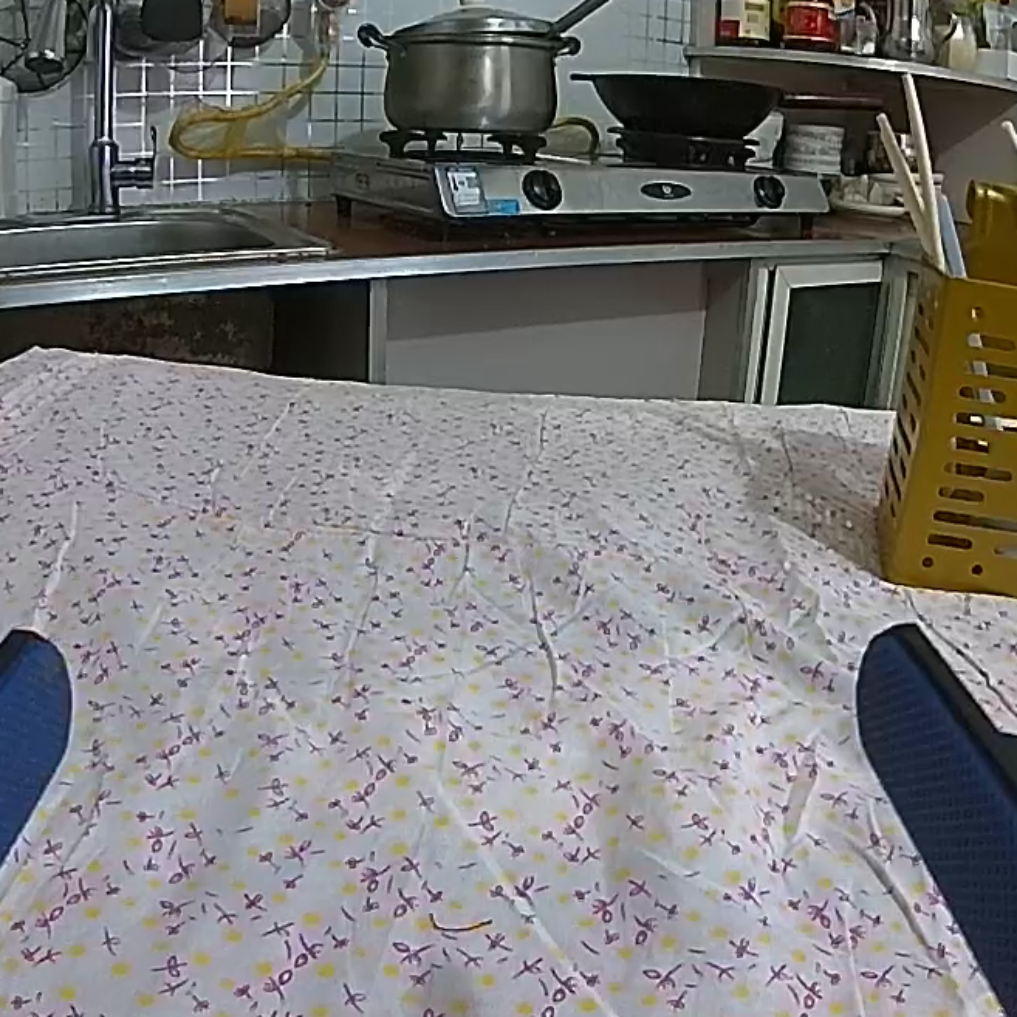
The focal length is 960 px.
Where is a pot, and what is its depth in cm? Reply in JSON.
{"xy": [471, 67], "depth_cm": 123.4}
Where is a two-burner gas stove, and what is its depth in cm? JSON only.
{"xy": [660, 178], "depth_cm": 128.8}
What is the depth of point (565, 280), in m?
1.225
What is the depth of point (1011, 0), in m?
1.673
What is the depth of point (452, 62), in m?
1.233
